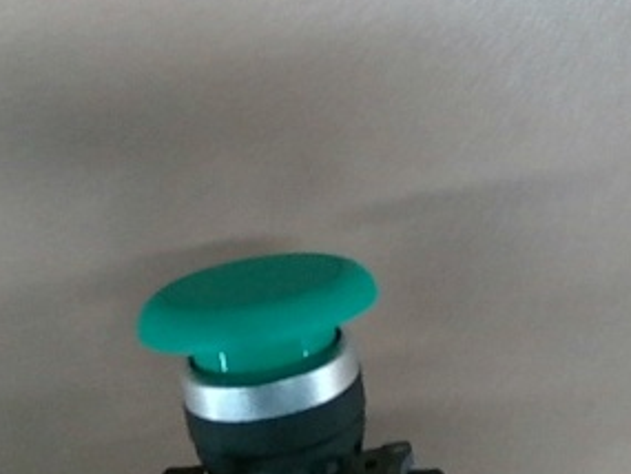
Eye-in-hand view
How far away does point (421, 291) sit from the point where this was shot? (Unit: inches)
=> 7.4 in
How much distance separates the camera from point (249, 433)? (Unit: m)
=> 0.134 m
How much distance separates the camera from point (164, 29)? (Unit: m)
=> 0.176 m
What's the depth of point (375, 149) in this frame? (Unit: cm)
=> 18.0 cm
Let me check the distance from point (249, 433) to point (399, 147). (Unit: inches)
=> 2.9 in
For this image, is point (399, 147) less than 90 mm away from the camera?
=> No
